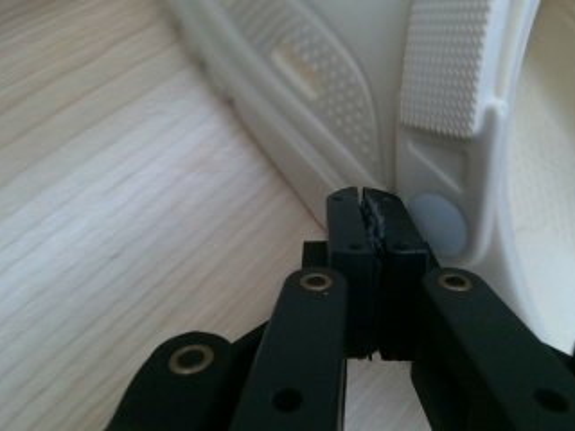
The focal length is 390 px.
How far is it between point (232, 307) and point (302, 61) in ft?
0.25

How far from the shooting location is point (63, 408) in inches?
4.34

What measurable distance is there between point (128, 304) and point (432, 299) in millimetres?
89

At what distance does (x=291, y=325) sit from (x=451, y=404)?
1.27 inches

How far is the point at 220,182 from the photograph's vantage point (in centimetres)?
13.2

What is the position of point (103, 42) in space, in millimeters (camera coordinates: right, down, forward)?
(-61, -57, 133)

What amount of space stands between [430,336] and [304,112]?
0.07 meters

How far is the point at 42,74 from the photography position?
0.417 feet

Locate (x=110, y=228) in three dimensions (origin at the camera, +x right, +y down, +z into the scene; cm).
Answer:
(-5.3, 0.4, 12.2)

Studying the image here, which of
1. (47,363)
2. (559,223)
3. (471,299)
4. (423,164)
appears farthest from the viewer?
(559,223)

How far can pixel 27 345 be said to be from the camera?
0.11 metres

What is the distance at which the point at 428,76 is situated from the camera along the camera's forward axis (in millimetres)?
82

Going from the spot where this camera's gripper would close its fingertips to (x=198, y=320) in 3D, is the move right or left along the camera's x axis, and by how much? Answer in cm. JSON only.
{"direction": "left", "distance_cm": 4.7}

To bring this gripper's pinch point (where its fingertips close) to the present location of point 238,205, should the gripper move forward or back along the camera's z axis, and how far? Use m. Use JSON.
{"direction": "forward", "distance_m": 0.021}

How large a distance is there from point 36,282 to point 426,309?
0.11 m

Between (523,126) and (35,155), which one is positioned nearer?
(35,155)

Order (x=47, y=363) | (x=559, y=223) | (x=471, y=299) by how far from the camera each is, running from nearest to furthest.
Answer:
(x=471, y=299)
(x=47, y=363)
(x=559, y=223)

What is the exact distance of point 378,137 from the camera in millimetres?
99

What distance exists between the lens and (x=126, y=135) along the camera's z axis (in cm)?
12.9

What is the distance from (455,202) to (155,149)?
0.307ft

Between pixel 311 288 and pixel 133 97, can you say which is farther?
pixel 133 97

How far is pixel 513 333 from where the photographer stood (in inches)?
2.30

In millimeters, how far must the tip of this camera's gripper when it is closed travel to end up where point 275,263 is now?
32

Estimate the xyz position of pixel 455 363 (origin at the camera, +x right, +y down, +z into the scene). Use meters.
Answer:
(0.027, 0.024, 0.059)

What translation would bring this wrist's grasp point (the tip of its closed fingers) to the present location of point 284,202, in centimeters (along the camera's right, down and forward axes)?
(-2.1, -1.1, 2.4)

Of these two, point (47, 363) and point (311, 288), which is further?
point (47, 363)

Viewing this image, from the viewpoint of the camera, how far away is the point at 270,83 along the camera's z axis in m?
0.11
